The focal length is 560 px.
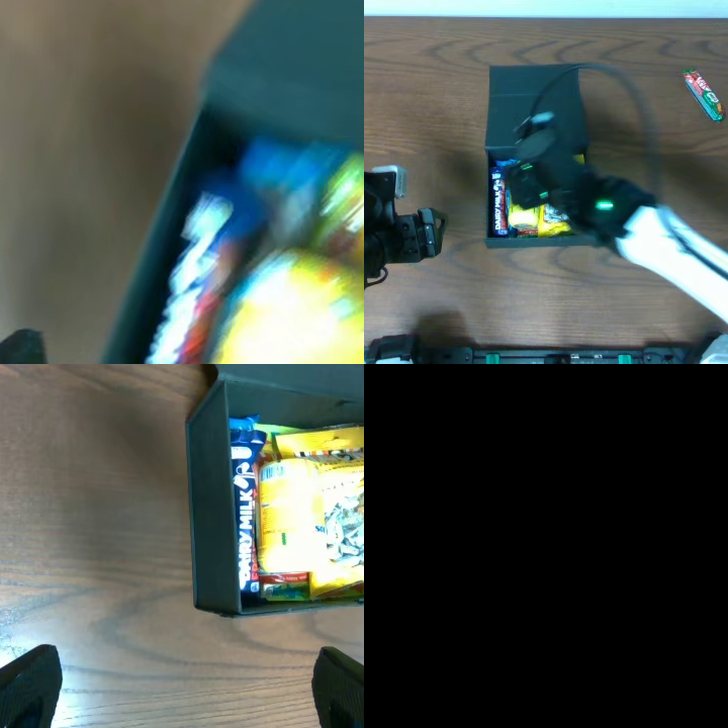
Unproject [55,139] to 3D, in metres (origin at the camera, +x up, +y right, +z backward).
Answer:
(0.027, -0.079, -0.357)

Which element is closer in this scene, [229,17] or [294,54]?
[294,54]

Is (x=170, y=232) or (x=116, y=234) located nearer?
(x=170, y=232)

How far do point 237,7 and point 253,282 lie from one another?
0.613 feet

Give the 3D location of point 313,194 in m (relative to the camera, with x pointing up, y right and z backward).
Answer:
(-0.006, 0.062, -0.258)

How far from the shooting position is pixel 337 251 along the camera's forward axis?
0.822 feet

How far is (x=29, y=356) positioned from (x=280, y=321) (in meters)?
0.135

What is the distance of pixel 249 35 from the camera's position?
263 millimetres

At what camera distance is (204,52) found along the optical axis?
339mm

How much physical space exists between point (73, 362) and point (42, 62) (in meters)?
0.193

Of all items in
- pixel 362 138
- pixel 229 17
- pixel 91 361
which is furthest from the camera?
pixel 229 17

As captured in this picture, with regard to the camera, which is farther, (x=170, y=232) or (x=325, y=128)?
(x=170, y=232)

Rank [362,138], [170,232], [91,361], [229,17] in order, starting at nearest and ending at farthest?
[362,138] → [170,232] → [91,361] → [229,17]

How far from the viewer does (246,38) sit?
261mm

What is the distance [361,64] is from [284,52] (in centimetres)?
3.5

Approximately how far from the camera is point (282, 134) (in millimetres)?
243

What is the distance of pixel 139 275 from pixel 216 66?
0.099 m

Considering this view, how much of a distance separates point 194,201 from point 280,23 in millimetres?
98

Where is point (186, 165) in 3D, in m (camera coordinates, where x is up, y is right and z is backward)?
(0.007, 0.002, -0.247)

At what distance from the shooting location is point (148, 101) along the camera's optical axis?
0.343 meters

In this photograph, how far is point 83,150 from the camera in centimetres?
34.9

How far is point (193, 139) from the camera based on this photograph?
24.5 centimetres

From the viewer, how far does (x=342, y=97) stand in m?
0.230
